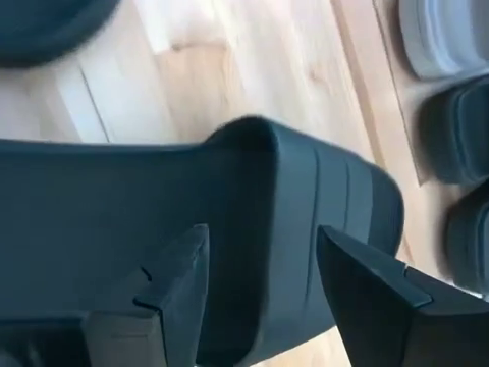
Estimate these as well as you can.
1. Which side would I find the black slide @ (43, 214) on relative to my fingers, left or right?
Left.
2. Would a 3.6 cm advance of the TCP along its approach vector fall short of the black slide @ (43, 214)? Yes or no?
No.
